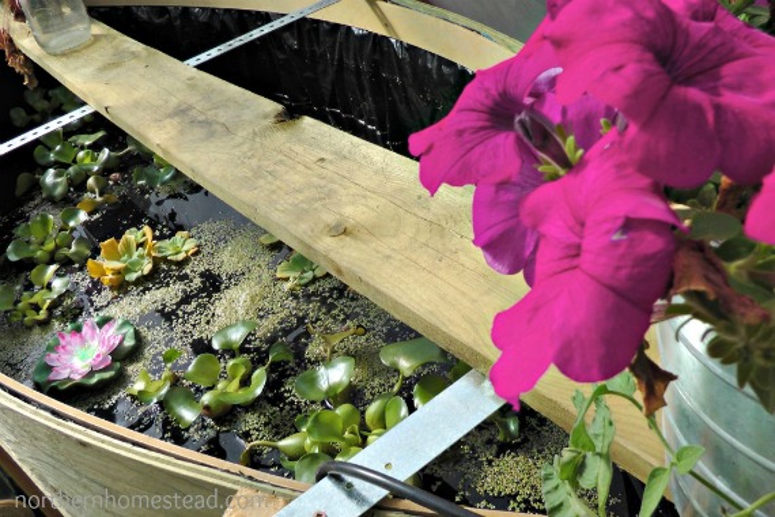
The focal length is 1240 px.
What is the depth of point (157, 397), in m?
1.315
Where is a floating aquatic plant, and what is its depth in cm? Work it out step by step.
Pixel: (212, 377)
Edges: (142, 402), (288, 348)
Size in pixels = √((288 - 142)² + (402 - 348)²) = 156 px
True size ≈ 16.4 cm
Depth = focal length · true size / size in pixels = 1240 · 16.4 / 156 = 130.4 cm
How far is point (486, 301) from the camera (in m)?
1.056
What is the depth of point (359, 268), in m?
1.106
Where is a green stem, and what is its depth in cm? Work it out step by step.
Pixel: (673, 453)
Edges: (617, 392), (736, 509)
Size in pixels = √((736 - 617)² + (509 - 392)²) = 167 px
True size ≈ 9.8 cm
Depth = focal length · true size / size in pixels = 1240 · 9.8 / 167 = 72.8 cm
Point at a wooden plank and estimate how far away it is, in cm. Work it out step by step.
Pixel: (321, 203)
Edges: (11, 23), (658, 448)
Size in pixels = √((658 - 11)² + (448 - 23)²) = 774 px
True size ≈ 76.0 cm
Depth = focal length · true size / size in pixels = 1240 · 76.0 / 774 = 121.8 cm
